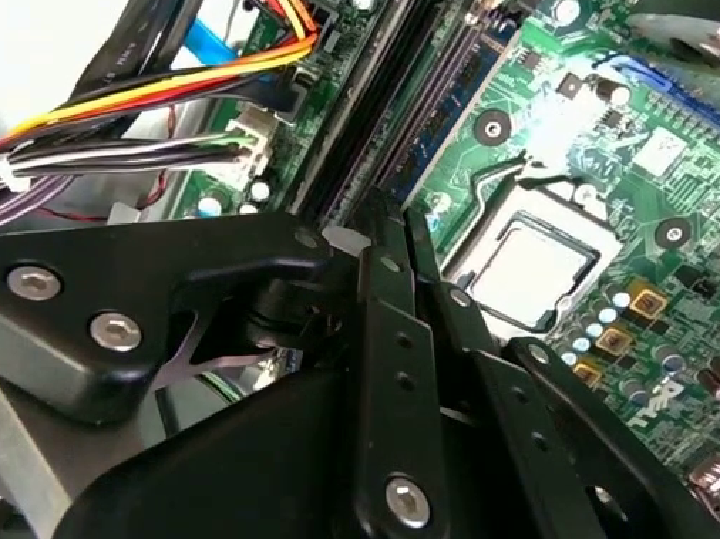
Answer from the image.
### quick q: pixel (475, 137) farther from cam than pixel (37, 199)? Reply YES or NO.
YES.

### how far away is pixel (679, 377) from the camera in this shot
(Unit: cm) A rough figure will do.
I'd estimate 22 cm.

### how far away is pixel (151, 177) from the camera in this shot
(Unit: cm) A rough figure will do.
The camera is 20 cm from pixel (151, 177).

### Please determine whether pixel (228, 95) is closer to the camera than pixel (103, 404). Reply YES or NO.
NO.

